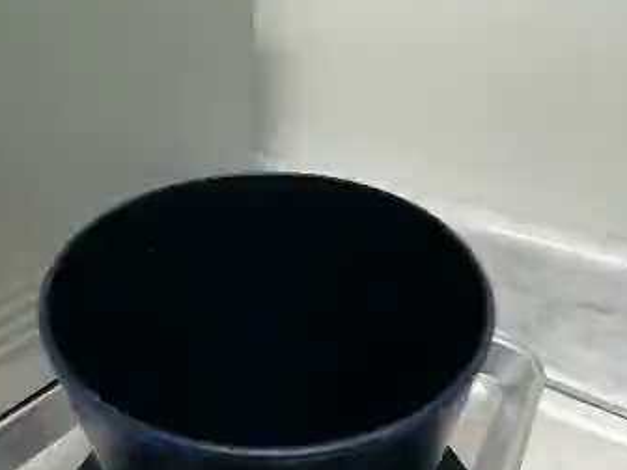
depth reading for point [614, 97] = 29.9 cm
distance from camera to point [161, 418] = 12.4 cm
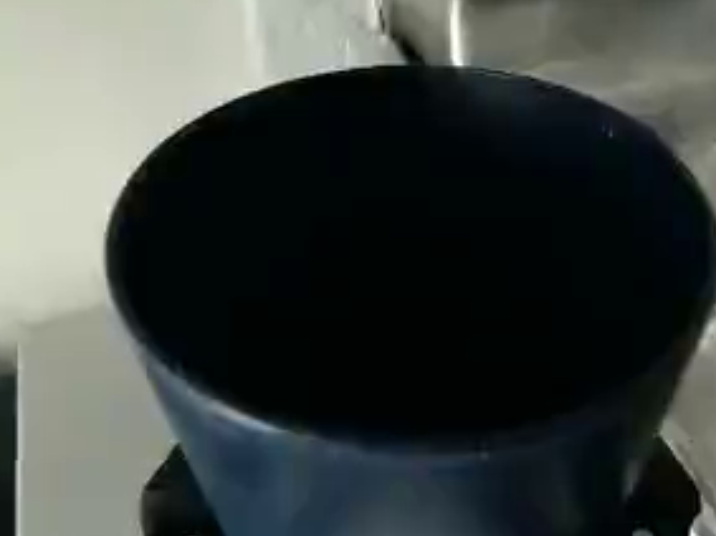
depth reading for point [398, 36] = 41.8 cm
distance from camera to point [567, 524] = 7.6 cm
